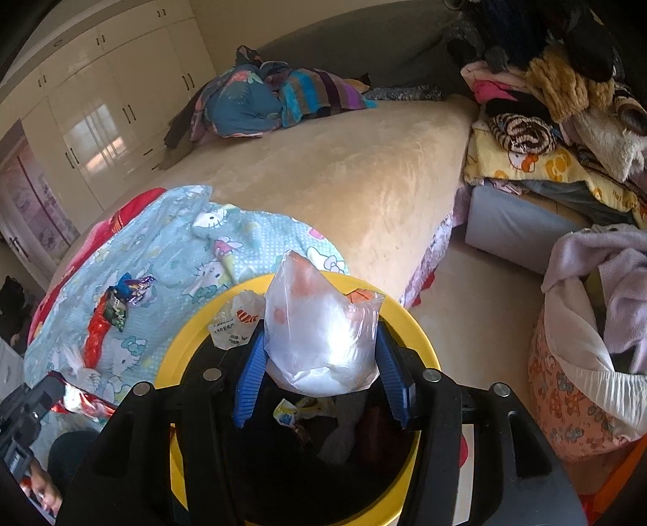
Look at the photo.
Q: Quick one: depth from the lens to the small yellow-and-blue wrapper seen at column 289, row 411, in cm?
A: The camera is 34.6 cm from the small yellow-and-blue wrapper seen at column 289, row 411.
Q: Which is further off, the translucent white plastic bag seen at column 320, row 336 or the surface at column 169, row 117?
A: I think the surface at column 169, row 117.
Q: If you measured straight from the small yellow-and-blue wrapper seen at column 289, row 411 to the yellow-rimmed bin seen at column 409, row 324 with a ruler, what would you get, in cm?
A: My estimate is 27.2 cm.
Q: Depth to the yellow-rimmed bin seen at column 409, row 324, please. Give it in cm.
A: About 18.9 cm.
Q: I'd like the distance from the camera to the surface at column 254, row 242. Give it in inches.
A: Depth: 13.2 in.
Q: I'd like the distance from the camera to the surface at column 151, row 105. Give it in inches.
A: Close to 73.4 in.
